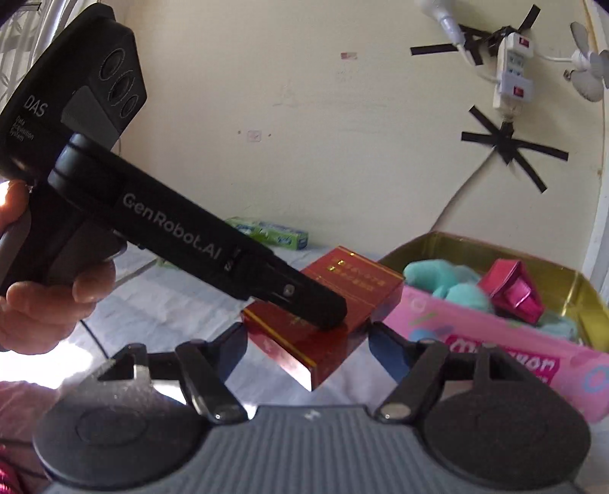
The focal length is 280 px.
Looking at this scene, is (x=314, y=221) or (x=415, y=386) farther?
(x=314, y=221)

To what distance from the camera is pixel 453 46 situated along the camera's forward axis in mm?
354

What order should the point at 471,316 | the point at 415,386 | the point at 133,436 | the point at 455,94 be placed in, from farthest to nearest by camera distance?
the point at 455,94 → the point at 471,316 → the point at 415,386 → the point at 133,436

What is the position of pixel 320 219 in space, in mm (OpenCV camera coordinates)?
(16, -86, 566)

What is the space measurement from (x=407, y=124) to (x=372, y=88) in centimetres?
9.3

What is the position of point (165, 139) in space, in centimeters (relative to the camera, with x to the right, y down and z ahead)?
(-39.0, -32.6, 63.0)

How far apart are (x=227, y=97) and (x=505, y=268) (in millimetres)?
614

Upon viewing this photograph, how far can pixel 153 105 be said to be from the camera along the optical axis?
60.5 cm

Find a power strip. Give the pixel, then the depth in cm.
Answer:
(510,72), 30.6 cm

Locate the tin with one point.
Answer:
(495, 342)

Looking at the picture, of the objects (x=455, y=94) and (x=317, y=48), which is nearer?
(x=455, y=94)

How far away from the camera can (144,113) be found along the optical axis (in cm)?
62.5

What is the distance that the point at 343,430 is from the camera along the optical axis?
0.164ft

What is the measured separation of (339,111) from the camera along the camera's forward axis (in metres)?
0.476

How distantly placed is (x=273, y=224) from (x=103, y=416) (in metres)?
0.550

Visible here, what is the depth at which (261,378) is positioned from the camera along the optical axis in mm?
215

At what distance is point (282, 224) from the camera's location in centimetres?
59.8

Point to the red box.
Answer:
(343,289)

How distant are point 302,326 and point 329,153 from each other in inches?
18.15

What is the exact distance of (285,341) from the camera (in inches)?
4.40
